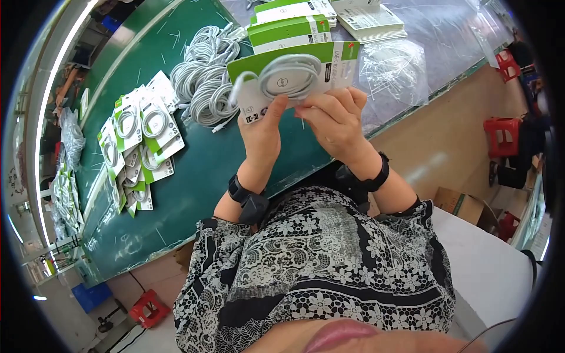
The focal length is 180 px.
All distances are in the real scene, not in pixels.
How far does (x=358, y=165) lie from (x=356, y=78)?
23.3cm

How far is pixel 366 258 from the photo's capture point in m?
0.199

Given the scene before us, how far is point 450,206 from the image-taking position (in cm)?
88.3

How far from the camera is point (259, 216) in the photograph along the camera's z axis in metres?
0.277

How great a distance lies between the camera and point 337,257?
0.739 ft

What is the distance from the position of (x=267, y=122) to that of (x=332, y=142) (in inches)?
3.65

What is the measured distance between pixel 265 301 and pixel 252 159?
0.670 feet

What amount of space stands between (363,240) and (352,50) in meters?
0.266

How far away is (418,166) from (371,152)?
251.1cm

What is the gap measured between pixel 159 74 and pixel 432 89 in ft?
2.686

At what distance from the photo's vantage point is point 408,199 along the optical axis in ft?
0.926

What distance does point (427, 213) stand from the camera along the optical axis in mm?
260

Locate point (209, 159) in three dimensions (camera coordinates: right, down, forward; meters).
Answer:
(-0.183, -0.033, 0.438)

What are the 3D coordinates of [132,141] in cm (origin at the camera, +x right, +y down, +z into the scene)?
(-41.1, -8.6, 36.8)

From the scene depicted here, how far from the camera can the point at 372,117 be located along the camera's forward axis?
0.363m

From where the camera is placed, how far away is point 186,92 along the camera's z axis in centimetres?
34.1

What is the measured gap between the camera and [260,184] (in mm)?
304

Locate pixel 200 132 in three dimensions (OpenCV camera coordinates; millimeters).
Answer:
(-211, -105, 431)
